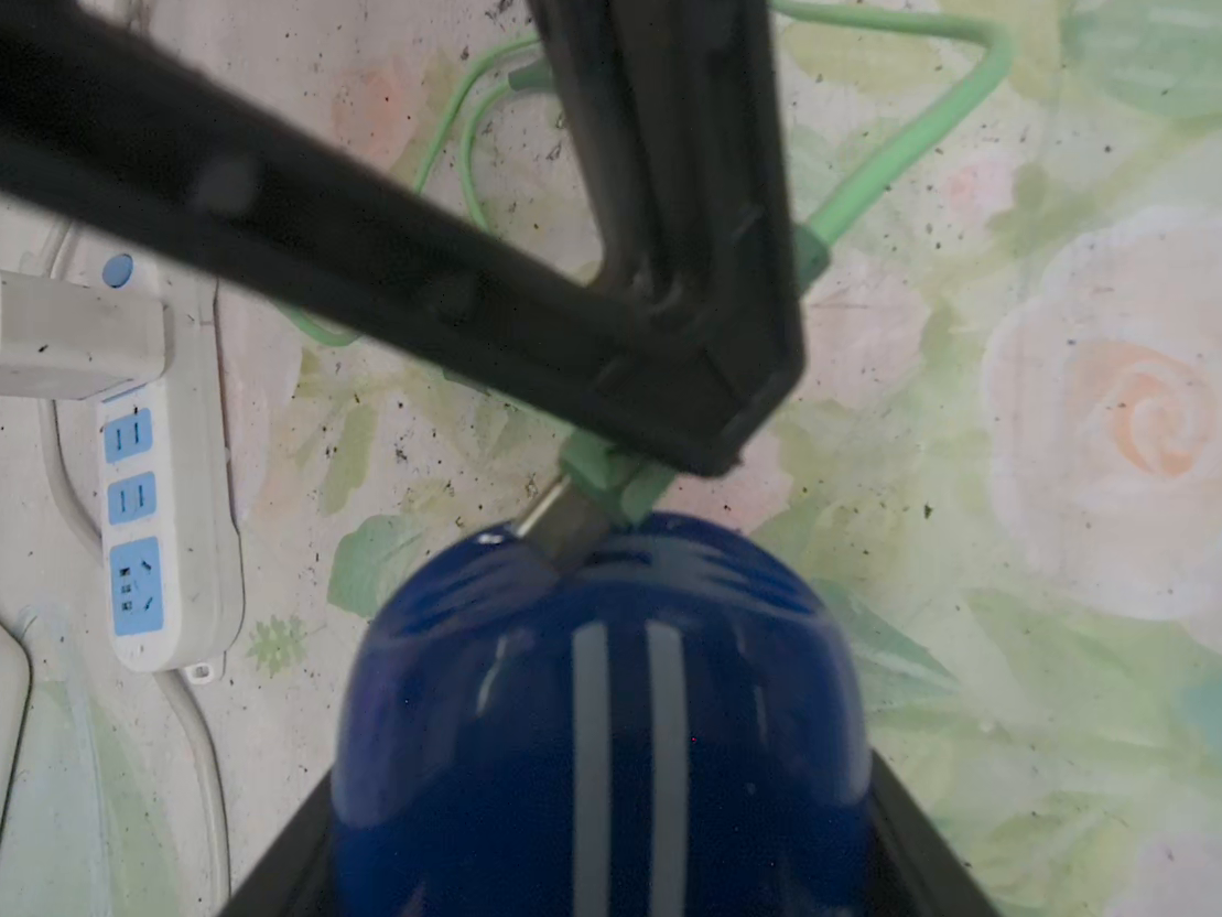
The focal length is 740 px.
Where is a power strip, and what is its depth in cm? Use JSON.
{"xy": [175, 586], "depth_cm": 28.6}
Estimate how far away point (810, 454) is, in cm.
20.1
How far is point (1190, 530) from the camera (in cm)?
16.2
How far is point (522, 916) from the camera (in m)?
0.065
